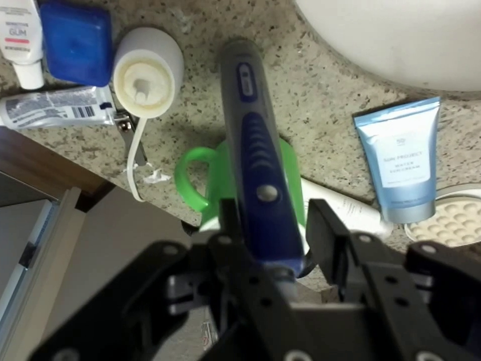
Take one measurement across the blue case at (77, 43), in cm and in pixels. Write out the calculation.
Real size ~ 4.3 cm
Edge pixels: (43, 43), (112, 43)
Size in pixels = 112 - 43 = 69 px
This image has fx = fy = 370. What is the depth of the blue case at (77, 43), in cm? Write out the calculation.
Distance from the camera = focal length * real size / size in pixels = 370 * 4.3 / 69 = 23.1 cm
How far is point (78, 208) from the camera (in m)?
1.90
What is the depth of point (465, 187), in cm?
31.9
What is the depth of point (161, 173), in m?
0.34
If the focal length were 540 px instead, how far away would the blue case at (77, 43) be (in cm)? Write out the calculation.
Distance from the camera = focal length * real size / size in pixels = 540 * 4.3 / 69 = 33.7 cm
